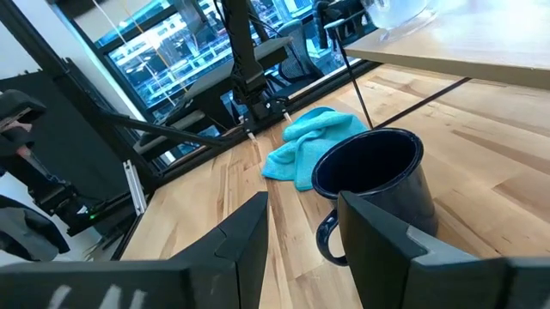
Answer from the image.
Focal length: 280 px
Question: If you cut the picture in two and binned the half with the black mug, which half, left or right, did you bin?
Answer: Right

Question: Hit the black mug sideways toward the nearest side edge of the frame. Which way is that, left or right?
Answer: Right

